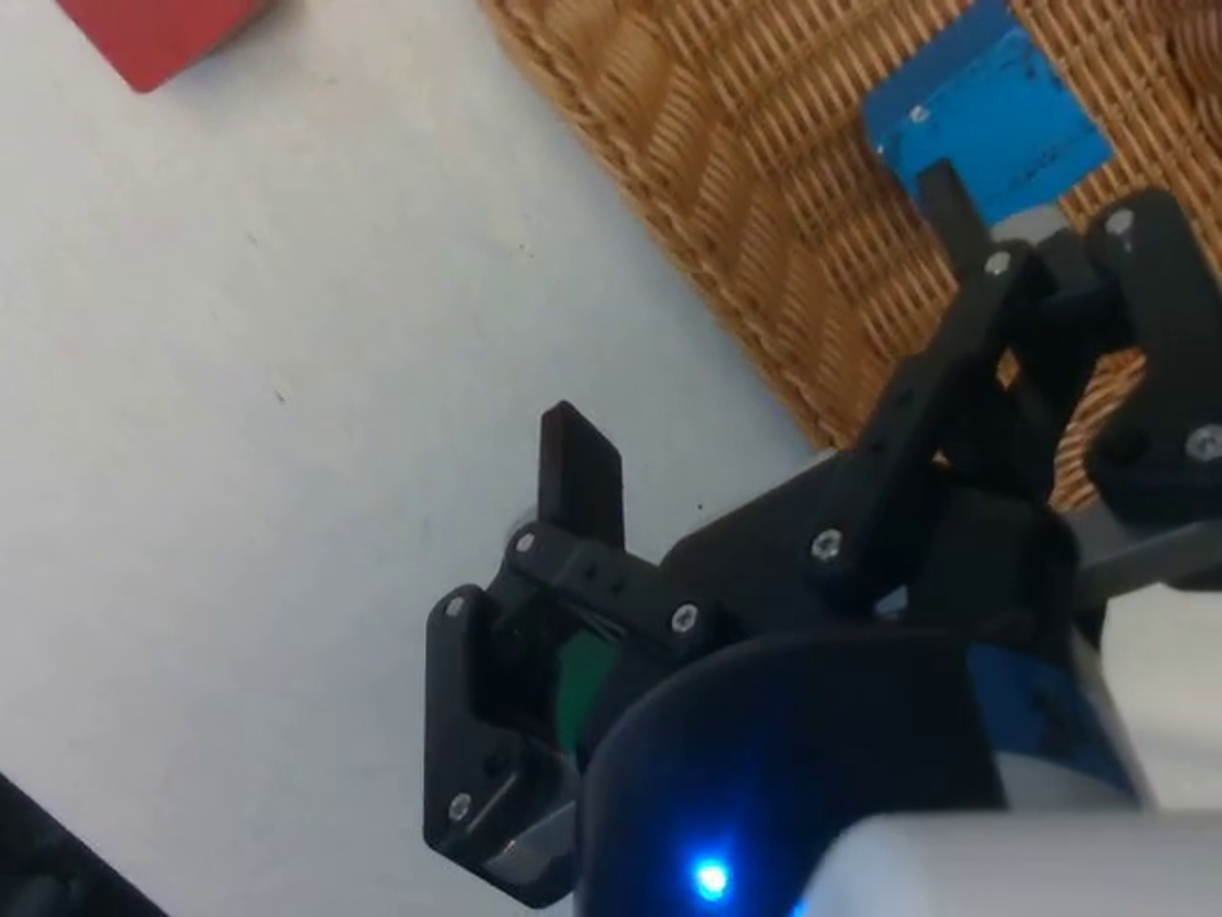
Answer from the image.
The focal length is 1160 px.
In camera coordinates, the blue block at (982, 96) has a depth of 33.1 centimetres.
